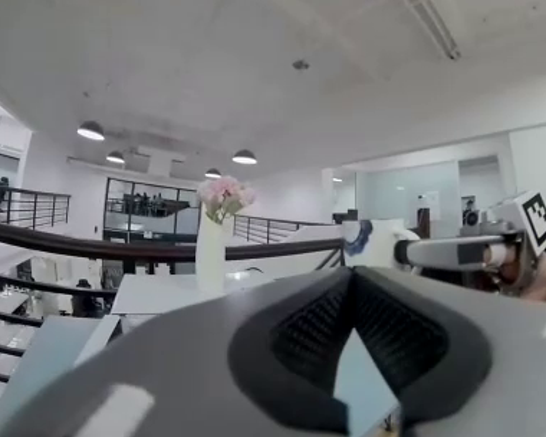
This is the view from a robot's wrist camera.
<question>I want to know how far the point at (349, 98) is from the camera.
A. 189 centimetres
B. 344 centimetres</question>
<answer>B</answer>
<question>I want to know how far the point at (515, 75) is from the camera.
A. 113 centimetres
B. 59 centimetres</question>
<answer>A</answer>
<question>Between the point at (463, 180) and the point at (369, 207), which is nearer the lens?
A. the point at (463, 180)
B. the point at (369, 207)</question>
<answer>A</answer>
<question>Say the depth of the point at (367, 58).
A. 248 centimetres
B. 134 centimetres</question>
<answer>A</answer>
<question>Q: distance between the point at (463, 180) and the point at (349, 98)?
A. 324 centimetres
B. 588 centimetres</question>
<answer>A</answer>
